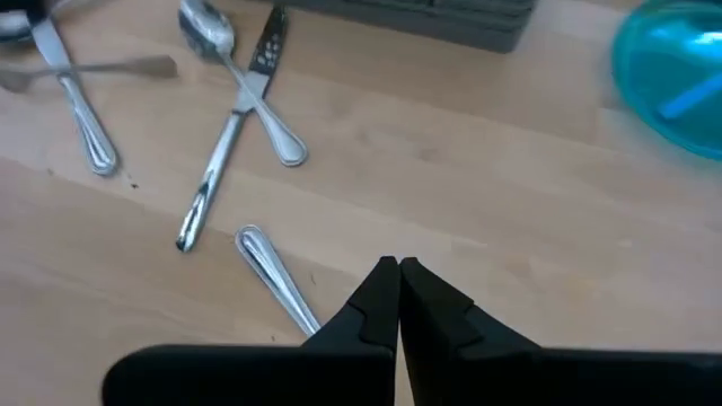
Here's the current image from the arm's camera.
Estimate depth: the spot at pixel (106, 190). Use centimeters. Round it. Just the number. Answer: 28
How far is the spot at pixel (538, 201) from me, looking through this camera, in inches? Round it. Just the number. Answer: 10
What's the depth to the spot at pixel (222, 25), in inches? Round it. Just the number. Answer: 12
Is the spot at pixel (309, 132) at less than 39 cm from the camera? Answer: yes
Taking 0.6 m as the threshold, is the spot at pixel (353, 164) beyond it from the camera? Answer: no
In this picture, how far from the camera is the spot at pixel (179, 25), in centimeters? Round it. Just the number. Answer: 30
